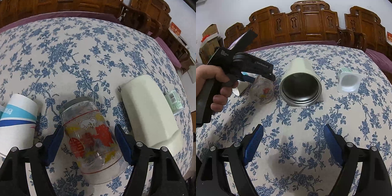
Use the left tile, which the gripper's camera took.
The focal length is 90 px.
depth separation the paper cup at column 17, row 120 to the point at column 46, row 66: 9.2 centimeters
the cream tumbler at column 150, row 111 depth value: 11.3 centimeters
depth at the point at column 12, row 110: 7.8 centimeters
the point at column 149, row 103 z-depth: 11.7 centimeters
